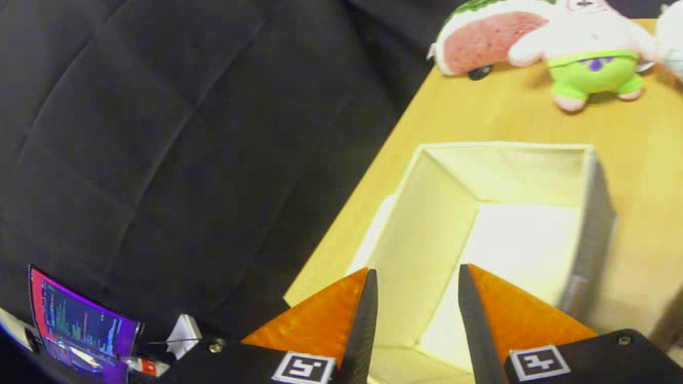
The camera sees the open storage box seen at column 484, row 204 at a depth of 0.43 metres.
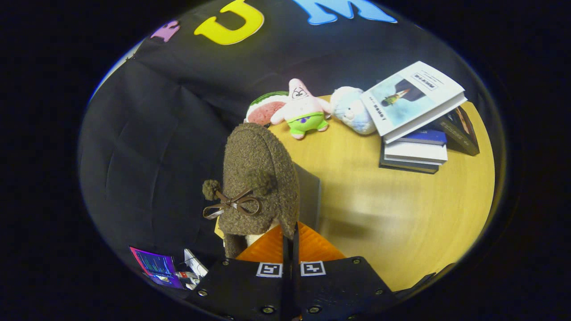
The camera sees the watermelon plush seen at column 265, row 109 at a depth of 0.56 metres.
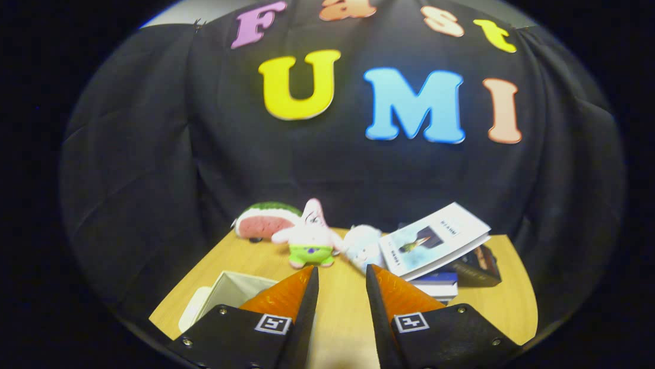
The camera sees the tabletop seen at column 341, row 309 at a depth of 0.41 metres.
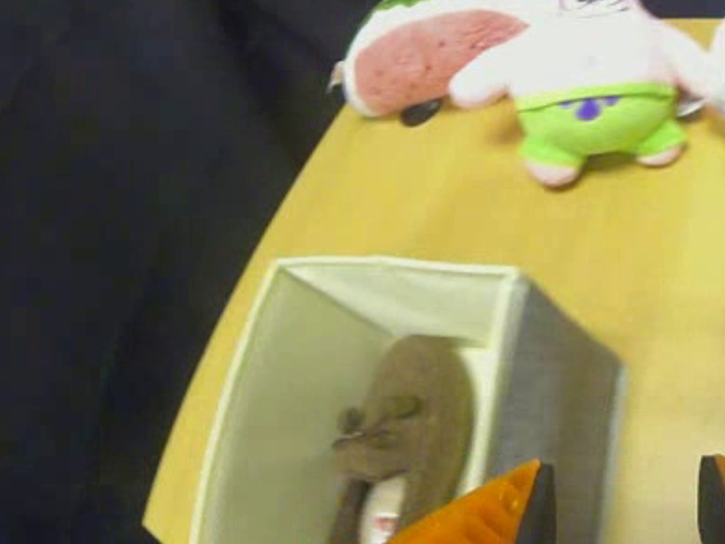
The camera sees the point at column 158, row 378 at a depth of 1.05 metres.
